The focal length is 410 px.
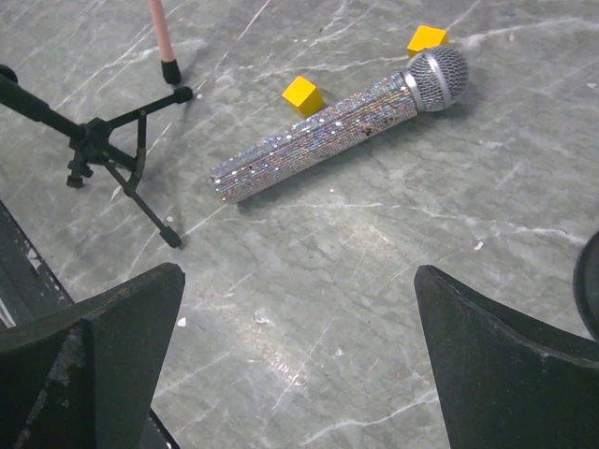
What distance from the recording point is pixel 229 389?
1.117 ft

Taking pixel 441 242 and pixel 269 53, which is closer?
pixel 441 242

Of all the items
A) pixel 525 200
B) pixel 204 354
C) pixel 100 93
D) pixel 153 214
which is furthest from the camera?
pixel 100 93

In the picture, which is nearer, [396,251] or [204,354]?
[396,251]

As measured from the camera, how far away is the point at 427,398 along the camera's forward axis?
284 millimetres

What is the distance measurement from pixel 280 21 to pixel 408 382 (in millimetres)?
381

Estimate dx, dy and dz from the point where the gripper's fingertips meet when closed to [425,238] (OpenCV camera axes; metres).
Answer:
(0.100, -0.007, 0.167)

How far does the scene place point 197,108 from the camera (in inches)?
17.65

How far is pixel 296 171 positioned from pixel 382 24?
17.4 cm

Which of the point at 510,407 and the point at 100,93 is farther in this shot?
the point at 100,93

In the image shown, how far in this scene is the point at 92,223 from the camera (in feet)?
1.497

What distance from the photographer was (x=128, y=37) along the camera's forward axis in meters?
0.531

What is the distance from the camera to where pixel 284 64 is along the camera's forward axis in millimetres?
422

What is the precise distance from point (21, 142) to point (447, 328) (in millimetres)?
619

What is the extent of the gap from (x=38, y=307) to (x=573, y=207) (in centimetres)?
51.7

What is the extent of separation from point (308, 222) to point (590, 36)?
274 millimetres

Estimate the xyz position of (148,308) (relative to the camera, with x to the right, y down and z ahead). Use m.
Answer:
(-0.045, 0.025, 0.122)

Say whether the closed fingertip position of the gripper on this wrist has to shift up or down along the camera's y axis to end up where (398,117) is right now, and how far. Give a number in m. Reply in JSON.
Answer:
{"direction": "up", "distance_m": 0.105}

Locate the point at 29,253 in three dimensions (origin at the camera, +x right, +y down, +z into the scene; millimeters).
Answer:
(-314, 33, 478)

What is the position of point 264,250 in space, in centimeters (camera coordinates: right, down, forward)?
(-3.1, 2.3, 36.7)

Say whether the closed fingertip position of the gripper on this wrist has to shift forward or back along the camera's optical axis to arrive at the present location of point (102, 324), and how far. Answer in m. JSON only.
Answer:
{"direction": "back", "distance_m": 0.053}

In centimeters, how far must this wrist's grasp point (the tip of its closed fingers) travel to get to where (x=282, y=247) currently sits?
21.2

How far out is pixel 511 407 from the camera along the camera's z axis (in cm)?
7.6

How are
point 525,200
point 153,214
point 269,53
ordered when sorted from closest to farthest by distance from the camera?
1. point 525,200
2. point 153,214
3. point 269,53

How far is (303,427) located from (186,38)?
1.449ft

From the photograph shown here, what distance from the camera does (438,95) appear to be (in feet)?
1.013

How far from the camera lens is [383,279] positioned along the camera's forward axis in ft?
1.049
